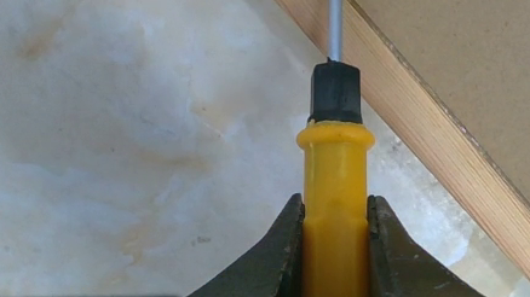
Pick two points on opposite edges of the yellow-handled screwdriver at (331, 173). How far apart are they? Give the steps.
True span: about 1.5 cm
Opposite edges: (304, 173), (366, 173)
Span in pixels = 366 - 304 = 62 px
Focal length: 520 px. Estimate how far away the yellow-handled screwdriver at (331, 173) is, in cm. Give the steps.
Distance from the camera = focal length * true span / span in pixels = 520 * 1.5 / 62 = 12.6 cm
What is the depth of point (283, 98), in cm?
17.0
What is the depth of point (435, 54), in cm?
16.1
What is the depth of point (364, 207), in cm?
12.7
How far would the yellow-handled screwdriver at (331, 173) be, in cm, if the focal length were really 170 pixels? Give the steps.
Distance from the camera = focal length * true span / span in pixels = 170 * 1.5 / 62 = 4.1 cm
